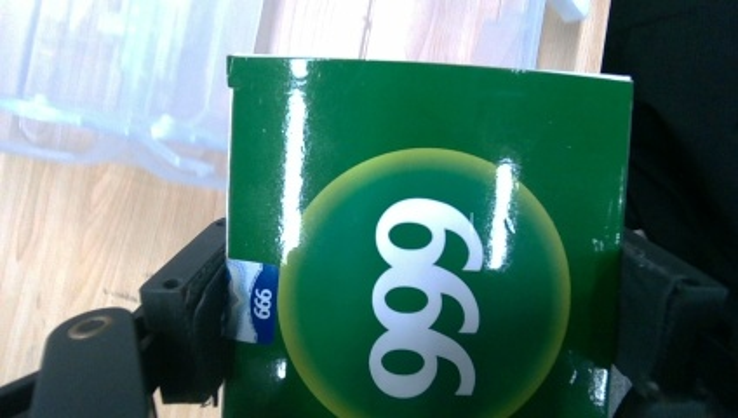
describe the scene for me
A glossy green box printed with large white digits fills the middle of the view, with black gripper parts on both sides of it. Behind it is a light wood-grain surface with translucent plastic containers at the upper left. The right edge of the background is mostly black.
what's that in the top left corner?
It's a translucent plastic container.
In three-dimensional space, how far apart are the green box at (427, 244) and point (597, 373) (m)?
0.042 meters.
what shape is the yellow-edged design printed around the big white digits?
a circle
